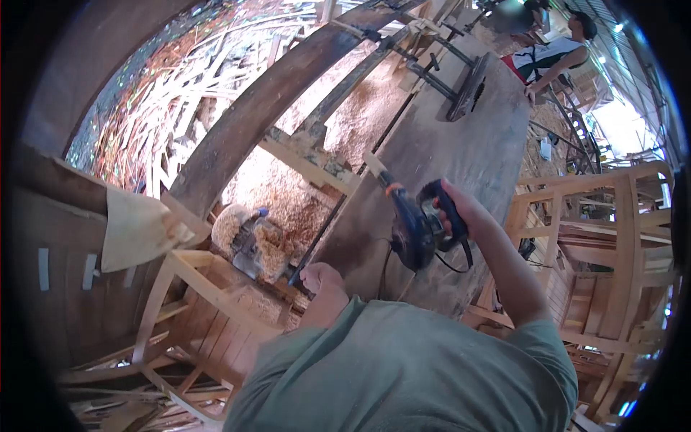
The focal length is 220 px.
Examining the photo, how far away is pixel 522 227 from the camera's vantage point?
1.32 metres

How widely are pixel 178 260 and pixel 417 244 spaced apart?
0.85 m

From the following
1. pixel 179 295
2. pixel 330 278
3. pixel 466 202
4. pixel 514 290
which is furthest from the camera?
pixel 179 295

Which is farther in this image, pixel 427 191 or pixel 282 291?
pixel 282 291

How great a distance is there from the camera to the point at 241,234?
924 millimetres

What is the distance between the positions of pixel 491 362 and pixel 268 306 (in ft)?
3.61

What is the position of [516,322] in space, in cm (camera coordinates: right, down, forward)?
(30.8, 19.4, 29.0)

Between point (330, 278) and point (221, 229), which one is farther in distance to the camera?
point (221, 229)

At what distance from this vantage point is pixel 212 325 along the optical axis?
992mm

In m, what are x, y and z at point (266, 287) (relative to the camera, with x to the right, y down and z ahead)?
(-0.502, 0.415, 1.202)

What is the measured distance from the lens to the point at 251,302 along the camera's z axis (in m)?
1.06

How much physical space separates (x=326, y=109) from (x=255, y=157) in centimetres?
68.0

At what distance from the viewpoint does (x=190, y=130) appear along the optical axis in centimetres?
112.0

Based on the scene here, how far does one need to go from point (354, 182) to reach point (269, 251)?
468mm

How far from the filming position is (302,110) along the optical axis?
1345 mm

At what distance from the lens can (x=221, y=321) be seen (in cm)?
100.0

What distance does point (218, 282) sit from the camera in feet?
3.37

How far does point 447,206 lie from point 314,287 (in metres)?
0.41

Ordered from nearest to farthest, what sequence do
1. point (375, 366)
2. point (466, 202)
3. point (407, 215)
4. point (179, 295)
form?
point (375, 366) → point (466, 202) → point (407, 215) → point (179, 295)

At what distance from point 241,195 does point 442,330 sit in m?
1.20

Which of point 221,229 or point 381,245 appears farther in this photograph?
point 221,229

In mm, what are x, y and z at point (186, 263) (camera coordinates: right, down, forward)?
(-641, 178, 669)

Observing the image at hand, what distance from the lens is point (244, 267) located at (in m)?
0.92
